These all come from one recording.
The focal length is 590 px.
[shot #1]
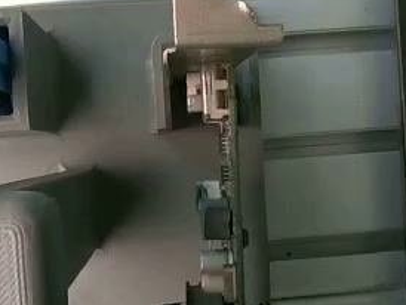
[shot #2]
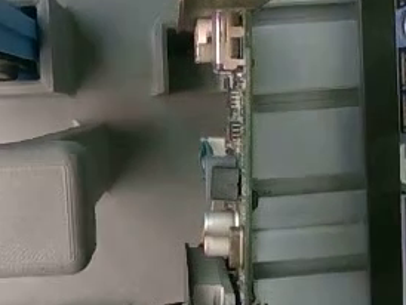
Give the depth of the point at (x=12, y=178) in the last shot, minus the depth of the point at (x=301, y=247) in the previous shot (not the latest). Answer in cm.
-11
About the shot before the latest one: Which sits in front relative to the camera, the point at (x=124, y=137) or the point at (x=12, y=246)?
point at (x=12, y=246)
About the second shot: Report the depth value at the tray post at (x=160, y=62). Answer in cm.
22
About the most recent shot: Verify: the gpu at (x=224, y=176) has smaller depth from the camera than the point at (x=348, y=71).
yes
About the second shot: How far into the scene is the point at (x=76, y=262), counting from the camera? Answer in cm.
13
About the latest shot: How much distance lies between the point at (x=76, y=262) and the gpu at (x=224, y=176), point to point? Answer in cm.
4
